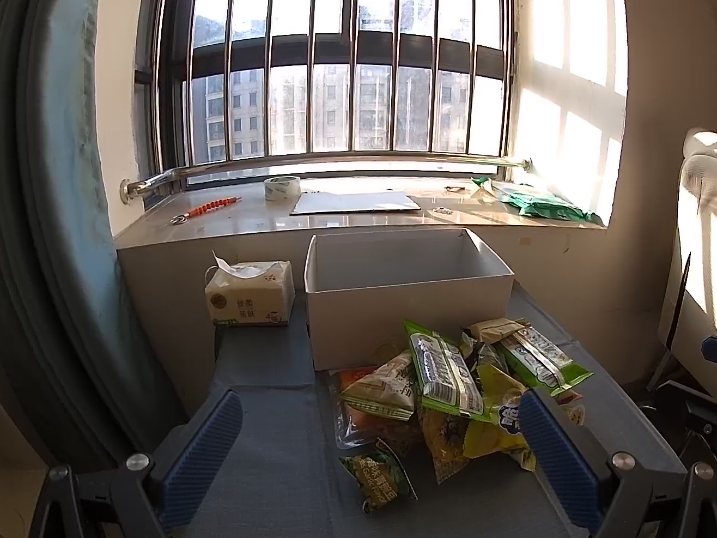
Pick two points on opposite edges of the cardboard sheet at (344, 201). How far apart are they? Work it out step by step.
Physical size ≈ 27.0 cm
Endpoints: (296, 203), (411, 200)
Size in the image = sqrt((411 - 296)^2 + (203 - 200)^2) = 115 px
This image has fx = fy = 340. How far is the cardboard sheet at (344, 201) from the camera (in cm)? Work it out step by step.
Distance from the camera = focal length * physical size / size in the image = 340 * 27.0 / 115 = 79.8 cm
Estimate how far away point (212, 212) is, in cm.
71.4
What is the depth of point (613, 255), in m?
0.766
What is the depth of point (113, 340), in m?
0.480
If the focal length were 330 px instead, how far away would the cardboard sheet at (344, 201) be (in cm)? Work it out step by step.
Distance from the camera = focal length * physical size / size in the image = 330 * 27.0 / 115 = 77.5 cm
